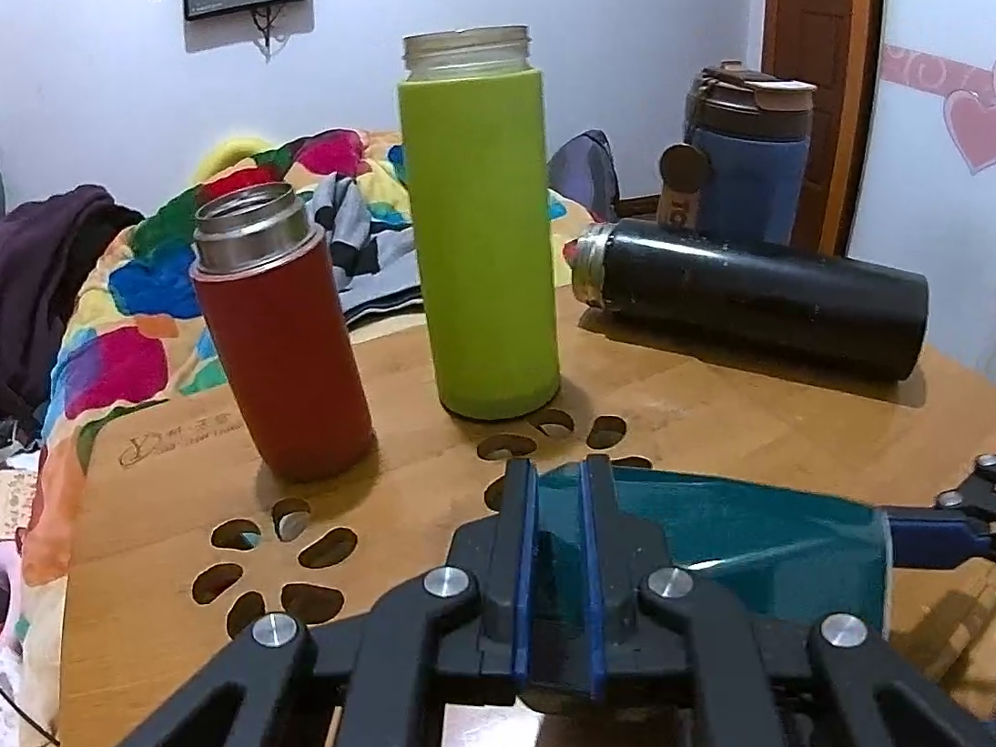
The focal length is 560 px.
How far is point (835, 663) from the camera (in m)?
0.06
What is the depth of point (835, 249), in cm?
152.2
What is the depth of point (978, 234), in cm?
109.9
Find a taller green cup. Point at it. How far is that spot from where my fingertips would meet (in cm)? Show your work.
Where the fingertips would meet: at (561, 479), depth ≈ 13.1 cm
Taller green cup: at (472, 116), depth ≈ 20.3 cm
Ahead = object depth - fingertip depth = 20.3 - 13.1 = 7.2 cm
Right of the fingertips ≈ -3.5 cm
Down from the fingertips ≈ -11.9 cm
Straight-line distance = sqrt(ahead^2 + right^2 + down^2) = sqrt(7.2^2 + (-3.5)^2 + (-11.9)^2) = 14.3 cm
